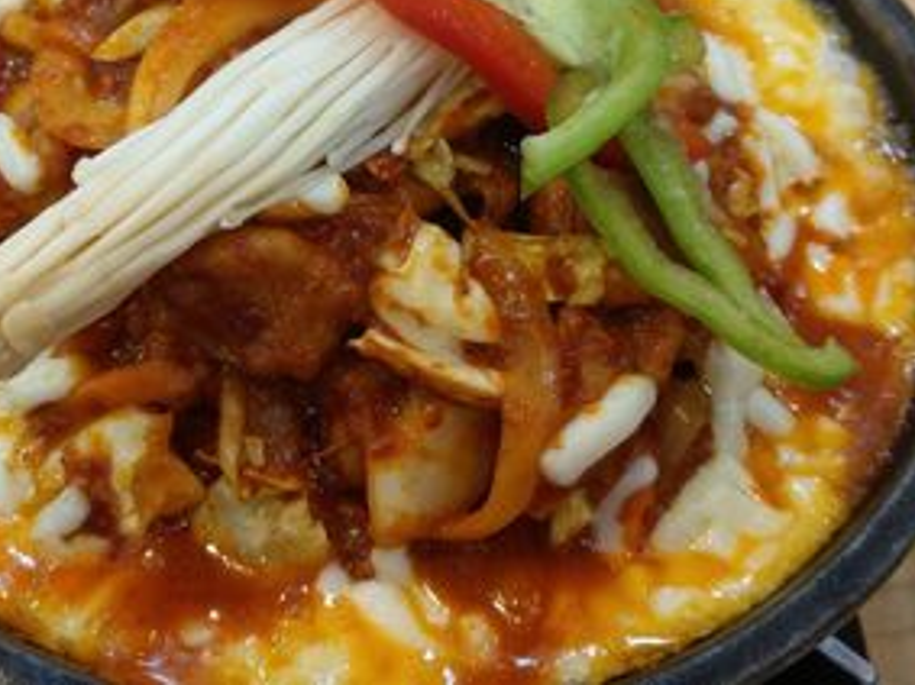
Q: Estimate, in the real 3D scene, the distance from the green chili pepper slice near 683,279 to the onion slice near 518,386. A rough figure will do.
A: 0.04 m.
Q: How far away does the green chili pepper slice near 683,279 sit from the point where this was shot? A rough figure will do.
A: 0.40 m.
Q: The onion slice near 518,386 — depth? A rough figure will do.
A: 0.39 m.
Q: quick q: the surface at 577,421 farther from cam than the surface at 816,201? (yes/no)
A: No.
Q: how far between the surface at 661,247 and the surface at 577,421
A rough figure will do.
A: 0.04 m.
